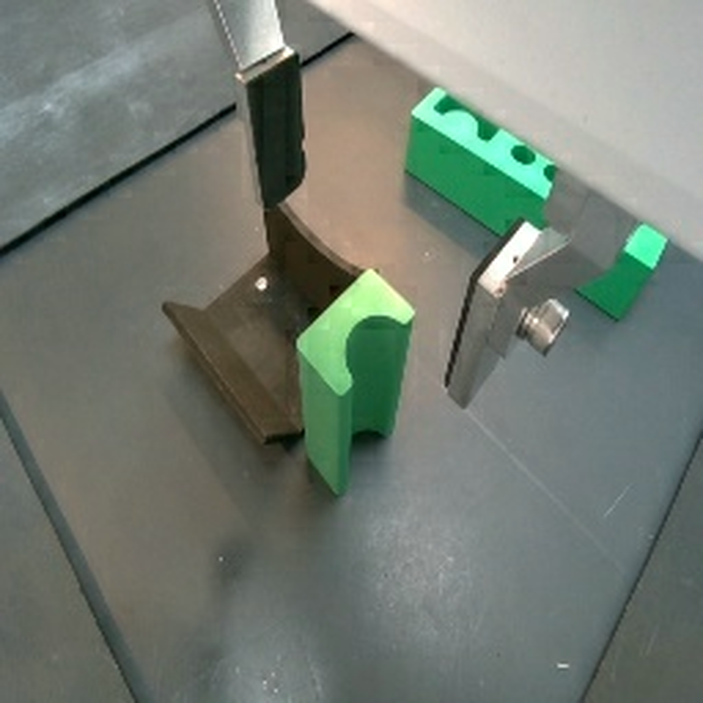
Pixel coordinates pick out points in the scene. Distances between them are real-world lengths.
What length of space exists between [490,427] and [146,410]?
25.8cm

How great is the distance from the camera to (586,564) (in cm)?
27.7

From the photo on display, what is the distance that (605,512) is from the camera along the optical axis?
0.292m

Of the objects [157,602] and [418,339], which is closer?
[157,602]

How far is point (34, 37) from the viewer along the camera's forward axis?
39.7cm

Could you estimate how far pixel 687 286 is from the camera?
0.381 m

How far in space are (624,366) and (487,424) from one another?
0.414 ft

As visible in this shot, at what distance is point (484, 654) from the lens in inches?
9.98

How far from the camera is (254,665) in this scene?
25.0cm

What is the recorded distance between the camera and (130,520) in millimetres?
286

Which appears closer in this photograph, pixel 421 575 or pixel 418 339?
pixel 421 575

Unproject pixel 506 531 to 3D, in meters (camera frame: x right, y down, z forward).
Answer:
(0.109, 0.091, 0.286)

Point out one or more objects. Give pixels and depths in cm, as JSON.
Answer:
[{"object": "fixture", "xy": [262, 333], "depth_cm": 34.6}]

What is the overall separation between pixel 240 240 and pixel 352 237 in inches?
4.15

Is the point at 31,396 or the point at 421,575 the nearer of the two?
the point at 421,575

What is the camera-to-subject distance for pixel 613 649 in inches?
9.78

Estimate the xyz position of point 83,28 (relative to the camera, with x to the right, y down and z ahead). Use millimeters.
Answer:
(-254, -237, 415)

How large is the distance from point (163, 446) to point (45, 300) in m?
0.162
